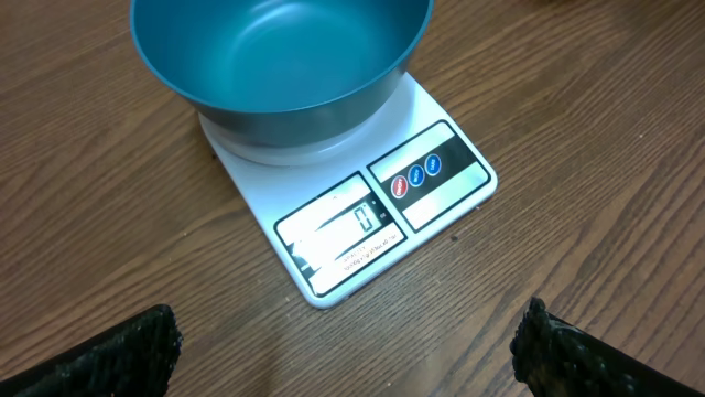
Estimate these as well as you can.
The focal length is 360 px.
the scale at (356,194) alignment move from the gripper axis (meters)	right: 0.002, down: 0.029
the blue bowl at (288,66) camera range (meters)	0.260
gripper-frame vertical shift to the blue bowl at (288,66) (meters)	up: 0.044
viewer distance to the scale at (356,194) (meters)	0.237
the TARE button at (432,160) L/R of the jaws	right
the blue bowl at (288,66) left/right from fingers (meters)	left: 0.048
